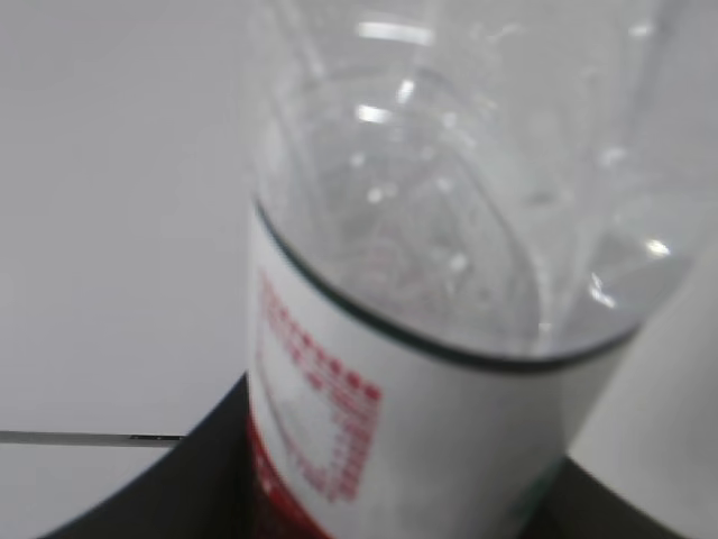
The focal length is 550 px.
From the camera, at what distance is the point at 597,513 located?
71 millimetres

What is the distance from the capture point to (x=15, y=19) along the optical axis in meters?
0.318

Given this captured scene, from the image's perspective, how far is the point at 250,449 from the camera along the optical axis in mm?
86

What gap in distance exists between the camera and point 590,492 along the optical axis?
76mm

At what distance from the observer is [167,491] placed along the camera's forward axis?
73 mm

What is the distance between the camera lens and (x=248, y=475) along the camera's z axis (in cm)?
8.2

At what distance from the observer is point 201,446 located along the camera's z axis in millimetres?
86

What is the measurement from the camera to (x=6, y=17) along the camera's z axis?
0.318m
